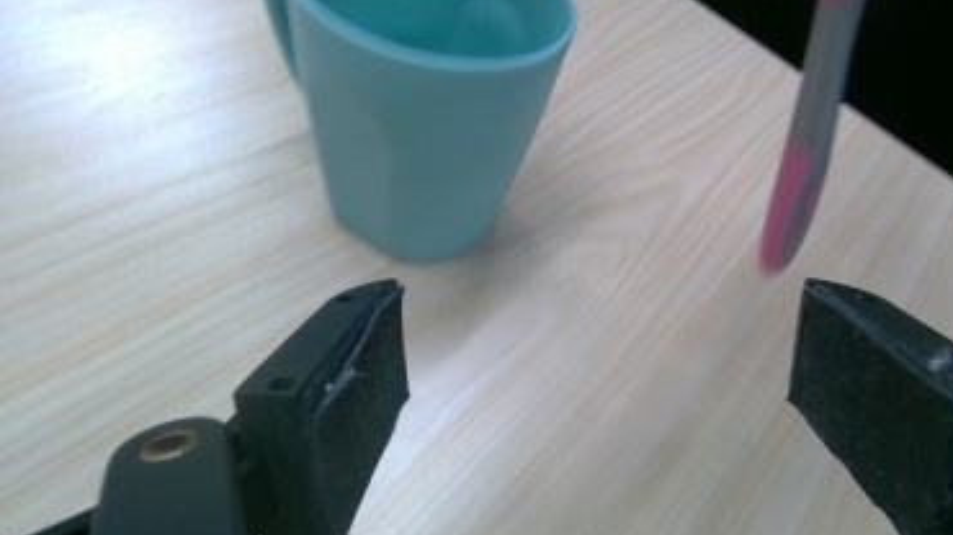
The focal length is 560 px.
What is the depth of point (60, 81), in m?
0.235
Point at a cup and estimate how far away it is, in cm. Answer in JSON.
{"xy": [418, 101], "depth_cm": 15.6}
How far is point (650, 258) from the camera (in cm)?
26.7
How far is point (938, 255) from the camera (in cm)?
33.1
